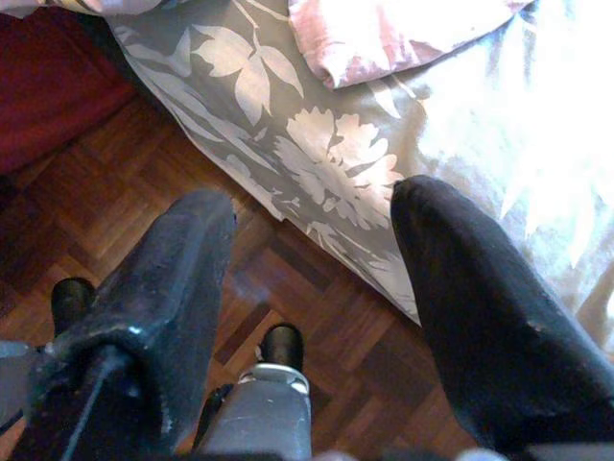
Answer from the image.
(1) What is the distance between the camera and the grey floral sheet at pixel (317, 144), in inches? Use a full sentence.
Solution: The camera sees the grey floral sheet at pixel (317, 144) at a depth of 11.4 in.
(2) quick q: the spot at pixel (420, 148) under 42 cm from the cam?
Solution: Yes.
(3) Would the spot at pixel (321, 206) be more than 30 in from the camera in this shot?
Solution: No.
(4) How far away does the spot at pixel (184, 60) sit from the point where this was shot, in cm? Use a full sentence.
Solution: In camera coordinates, the spot at pixel (184, 60) has a depth of 29.7 cm.
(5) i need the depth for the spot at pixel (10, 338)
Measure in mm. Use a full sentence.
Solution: The spot at pixel (10, 338) appears at a camera distance of 639 mm.
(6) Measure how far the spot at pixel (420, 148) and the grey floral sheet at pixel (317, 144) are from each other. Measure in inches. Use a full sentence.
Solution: A string stretched from the spot at pixel (420, 148) to the grey floral sheet at pixel (317, 144) would measure 3.0 in.
